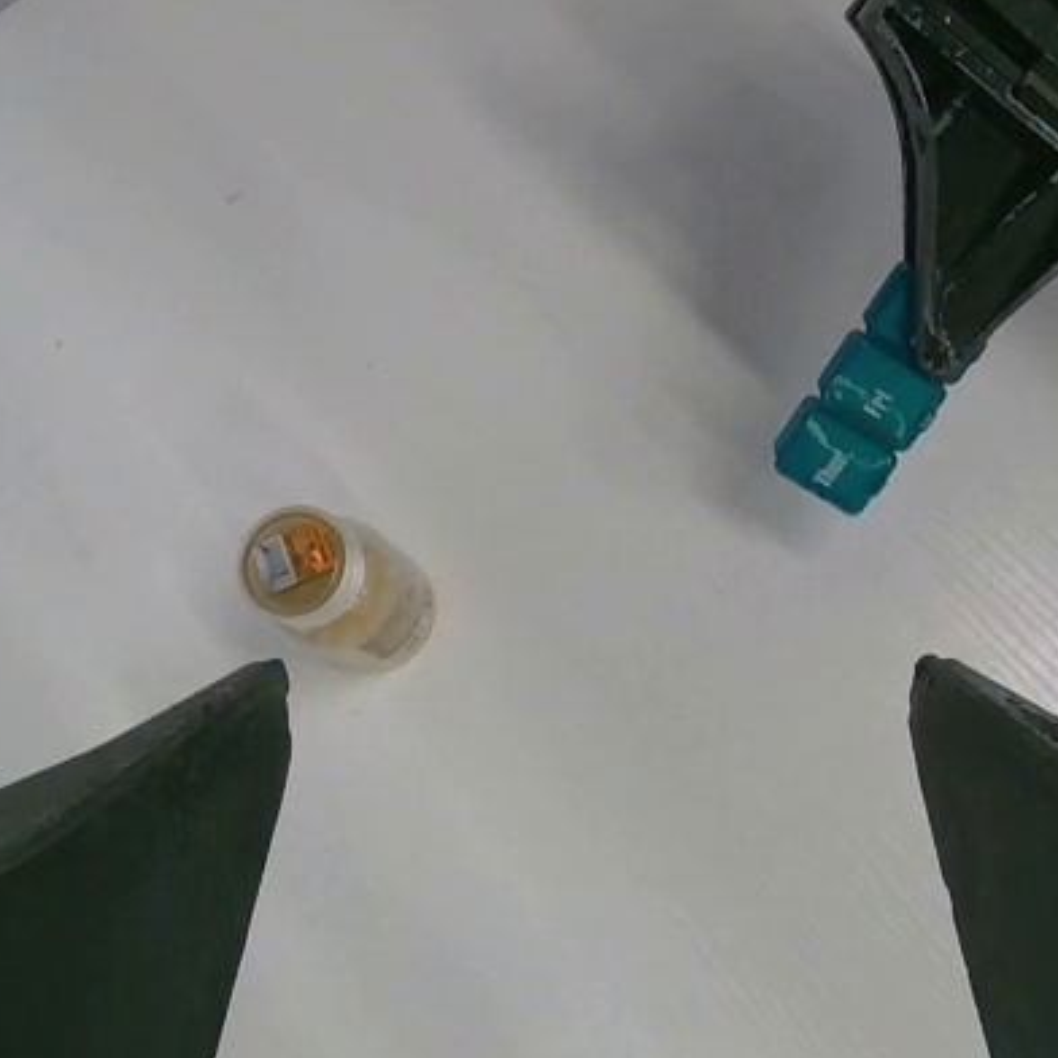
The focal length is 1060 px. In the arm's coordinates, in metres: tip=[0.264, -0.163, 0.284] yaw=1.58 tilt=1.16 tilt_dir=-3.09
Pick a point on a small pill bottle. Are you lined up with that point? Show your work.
Small pill bottle: at (325, 576)
Where the gripper would land, going straight down: (681, 797)
Error right in the image: about -0.112 m
Error up in the image: about 0.067 m
Image right, in the arm's axes = (cos(yaw), sin(yaw)) = (cos(1.58), sin(1.58)) = (-0.009, 1.000)
Image up, in the arm's axes = (-sin(yaw), cos(yaw)) = (-1.000, -0.009)
Move = error right * image right + error up * image up = -0.112 * (-0.009, 1.000) + 0.067 * (-1.000, -0.009) = (-0.066, -0.113) m
Target = tip + move = (0.264, -0.163) + (-0.066, -0.113) = (0.198, -0.276) m
Distance to move = sqrt((-0.066)^2 + (-0.113)^2) = 0.131 m
Lined up (within 0.02 m)? 0.131 >= 0.02, so no
